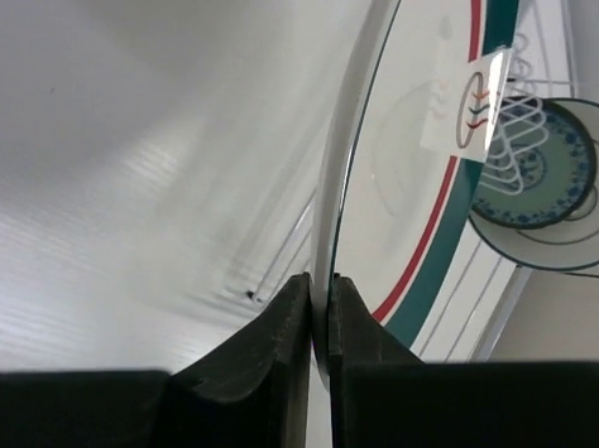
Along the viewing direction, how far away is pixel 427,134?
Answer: 8.3 inches
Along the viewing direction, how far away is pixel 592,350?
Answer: 38.3 inches
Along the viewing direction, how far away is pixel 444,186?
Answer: 9.5 inches
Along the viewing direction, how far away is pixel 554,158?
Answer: 19.5 inches
